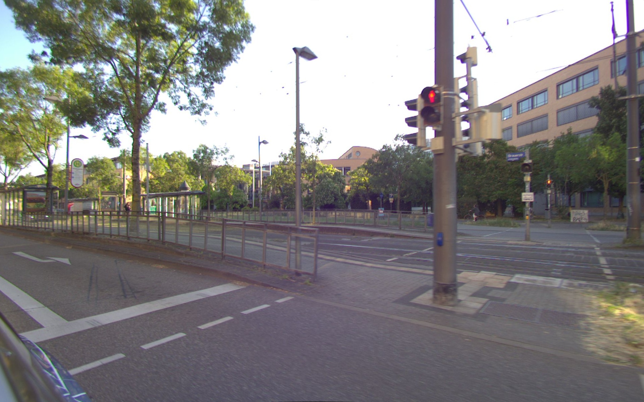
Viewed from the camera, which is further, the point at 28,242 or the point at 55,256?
the point at 28,242

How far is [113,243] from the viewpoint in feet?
37.2

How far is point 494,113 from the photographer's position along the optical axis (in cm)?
470

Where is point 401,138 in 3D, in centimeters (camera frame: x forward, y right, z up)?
(3124, 792, 555)

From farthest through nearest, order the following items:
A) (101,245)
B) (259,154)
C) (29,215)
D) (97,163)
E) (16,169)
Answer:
1. (97,163)
2. (16,169)
3. (259,154)
4. (29,215)
5. (101,245)

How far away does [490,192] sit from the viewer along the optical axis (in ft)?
110

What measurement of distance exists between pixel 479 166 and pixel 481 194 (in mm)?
6087

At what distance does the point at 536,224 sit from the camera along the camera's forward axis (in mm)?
27390

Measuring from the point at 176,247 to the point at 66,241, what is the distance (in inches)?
340

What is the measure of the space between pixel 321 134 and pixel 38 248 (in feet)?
49.3

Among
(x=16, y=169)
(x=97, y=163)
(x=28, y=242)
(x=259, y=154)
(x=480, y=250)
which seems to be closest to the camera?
(x=480, y=250)

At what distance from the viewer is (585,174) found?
23452 mm

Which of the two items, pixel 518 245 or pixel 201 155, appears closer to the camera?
pixel 518 245

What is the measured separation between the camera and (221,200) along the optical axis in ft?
210

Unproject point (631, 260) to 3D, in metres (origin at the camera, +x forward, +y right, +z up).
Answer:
(8.55, 8.03, -1.50)

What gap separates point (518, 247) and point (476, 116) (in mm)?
8522

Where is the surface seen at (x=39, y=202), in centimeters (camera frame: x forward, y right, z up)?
(2133, -1770, -18)

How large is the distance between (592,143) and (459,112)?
23233 mm

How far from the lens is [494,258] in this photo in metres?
9.03

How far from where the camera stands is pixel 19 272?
8.02 meters

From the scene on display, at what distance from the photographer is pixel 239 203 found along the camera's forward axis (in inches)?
2482

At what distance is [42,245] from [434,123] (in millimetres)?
17294
